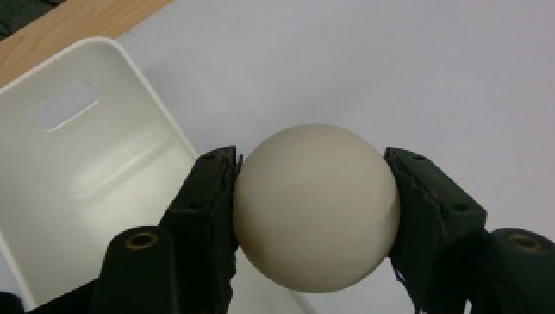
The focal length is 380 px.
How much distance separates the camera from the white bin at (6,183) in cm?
The depth is 20.6 cm.
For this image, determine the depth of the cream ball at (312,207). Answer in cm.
Roughly 8.2 cm from the viewpoint.
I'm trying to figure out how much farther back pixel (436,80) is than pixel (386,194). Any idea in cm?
By about 19.7 cm.
